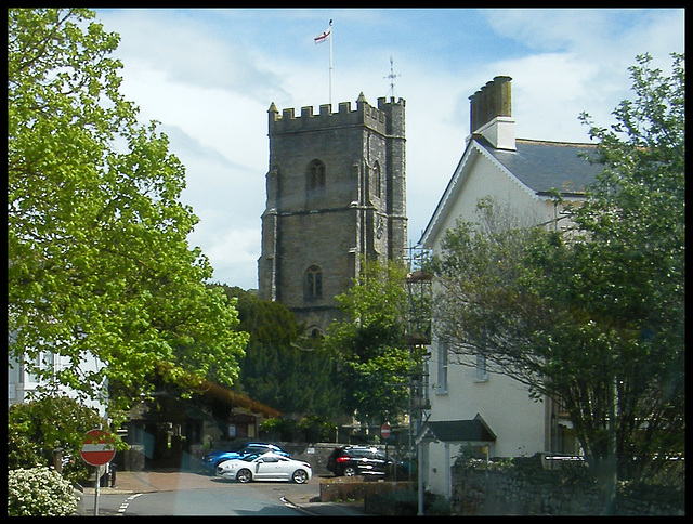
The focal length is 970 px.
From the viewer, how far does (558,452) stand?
21.8 metres

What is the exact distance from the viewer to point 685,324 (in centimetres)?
1245

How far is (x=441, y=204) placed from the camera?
28422 mm

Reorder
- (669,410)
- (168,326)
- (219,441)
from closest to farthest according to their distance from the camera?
(669,410), (168,326), (219,441)

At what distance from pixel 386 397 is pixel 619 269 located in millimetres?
39464

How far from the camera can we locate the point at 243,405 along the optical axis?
52.7 metres

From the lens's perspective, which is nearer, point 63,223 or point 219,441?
point 63,223

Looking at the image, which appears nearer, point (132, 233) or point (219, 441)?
point (132, 233)

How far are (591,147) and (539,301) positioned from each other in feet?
43.1

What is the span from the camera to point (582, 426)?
16891mm

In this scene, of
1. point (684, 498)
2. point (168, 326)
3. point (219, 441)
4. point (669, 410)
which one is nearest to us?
point (684, 498)

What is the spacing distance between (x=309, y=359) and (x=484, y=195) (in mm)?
31373

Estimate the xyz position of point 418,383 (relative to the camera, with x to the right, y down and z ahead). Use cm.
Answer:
(228, 386, 3075)

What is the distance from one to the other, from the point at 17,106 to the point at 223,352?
6.90 meters

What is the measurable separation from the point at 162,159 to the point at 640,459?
396 inches

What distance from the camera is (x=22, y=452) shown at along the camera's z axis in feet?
84.5

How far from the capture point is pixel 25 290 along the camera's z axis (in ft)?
50.9

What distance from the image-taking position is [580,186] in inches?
903

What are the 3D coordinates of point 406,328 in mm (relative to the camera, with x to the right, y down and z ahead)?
(2005, 2222, 32406)

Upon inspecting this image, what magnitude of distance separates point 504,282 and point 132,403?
8323 mm

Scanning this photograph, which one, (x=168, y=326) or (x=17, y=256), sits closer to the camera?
(x=17, y=256)

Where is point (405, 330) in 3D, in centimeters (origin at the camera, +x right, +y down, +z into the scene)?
(222, 259, 3656)

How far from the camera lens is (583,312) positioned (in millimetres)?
14773
